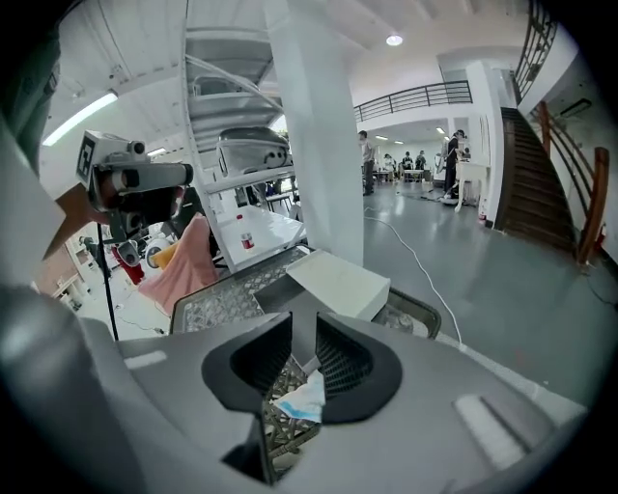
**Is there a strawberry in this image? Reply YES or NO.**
NO

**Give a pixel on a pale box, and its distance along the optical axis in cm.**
(341, 280), 35.3 centimeters

